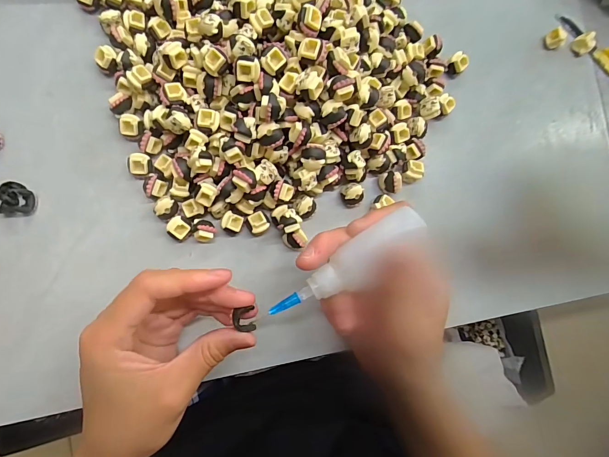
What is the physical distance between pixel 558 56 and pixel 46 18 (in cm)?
40.7

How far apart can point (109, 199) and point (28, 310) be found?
9.0cm

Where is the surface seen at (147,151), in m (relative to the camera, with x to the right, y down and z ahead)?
(-0.108, -0.053, 0.229)

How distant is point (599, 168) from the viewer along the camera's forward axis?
0.326m

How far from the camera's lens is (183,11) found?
240 millimetres

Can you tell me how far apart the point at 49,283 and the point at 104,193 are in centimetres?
7.0

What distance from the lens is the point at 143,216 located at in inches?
9.31

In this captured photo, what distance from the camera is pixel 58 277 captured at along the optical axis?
0.729ft

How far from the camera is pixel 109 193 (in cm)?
23.3

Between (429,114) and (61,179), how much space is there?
27.0 centimetres

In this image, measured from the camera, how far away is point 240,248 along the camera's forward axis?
0.248 meters

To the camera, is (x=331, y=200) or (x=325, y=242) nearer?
(x=325, y=242)

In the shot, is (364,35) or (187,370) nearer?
(187,370)

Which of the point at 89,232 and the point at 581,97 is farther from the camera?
the point at 581,97

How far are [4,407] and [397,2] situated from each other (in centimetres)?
39.9

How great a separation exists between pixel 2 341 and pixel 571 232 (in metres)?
0.464

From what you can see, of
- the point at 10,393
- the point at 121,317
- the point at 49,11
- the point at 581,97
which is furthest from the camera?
the point at 581,97

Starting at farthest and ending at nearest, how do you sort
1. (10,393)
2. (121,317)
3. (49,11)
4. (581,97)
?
(581,97), (49,11), (10,393), (121,317)

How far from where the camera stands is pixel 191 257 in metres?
0.242

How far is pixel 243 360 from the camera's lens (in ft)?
0.811

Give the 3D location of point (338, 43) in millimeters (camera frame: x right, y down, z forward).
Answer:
(21, -120, 227)

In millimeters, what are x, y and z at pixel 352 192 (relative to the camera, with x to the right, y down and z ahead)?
(34, -26, 257)

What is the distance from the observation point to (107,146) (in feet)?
0.764
